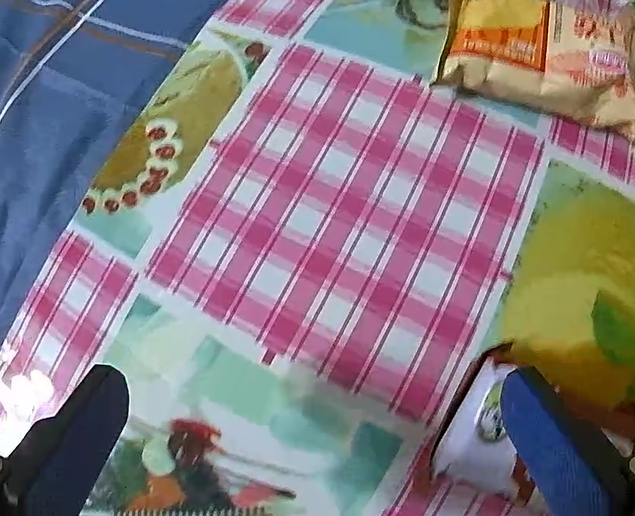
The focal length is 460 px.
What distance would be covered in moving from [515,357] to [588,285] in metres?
0.042

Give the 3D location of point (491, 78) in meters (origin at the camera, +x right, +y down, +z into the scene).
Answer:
(0.067, -0.069, 0.159)

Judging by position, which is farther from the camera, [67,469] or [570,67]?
[570,67]

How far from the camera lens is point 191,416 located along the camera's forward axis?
0.154m

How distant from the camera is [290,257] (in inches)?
6.62

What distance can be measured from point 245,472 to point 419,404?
0.064 metres

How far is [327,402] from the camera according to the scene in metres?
0.152

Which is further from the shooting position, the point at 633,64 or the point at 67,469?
the point at 633,64

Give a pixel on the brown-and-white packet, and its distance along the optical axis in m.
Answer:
(472, 436), 0.122 m

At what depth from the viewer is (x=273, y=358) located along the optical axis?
0.519ft

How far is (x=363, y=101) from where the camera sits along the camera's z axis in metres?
0.183

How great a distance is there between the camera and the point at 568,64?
148 millimetres

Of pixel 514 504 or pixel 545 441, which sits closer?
pixel 545 441

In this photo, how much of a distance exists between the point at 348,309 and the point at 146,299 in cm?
7.7

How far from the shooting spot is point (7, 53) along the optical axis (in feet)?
0.721

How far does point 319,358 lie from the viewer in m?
0.157

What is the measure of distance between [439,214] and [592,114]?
8.0 centimetres

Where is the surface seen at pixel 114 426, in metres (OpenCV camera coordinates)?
(-0.047, 0.040, 0.096)

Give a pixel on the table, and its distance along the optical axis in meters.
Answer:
(352,213), 0.171 meters
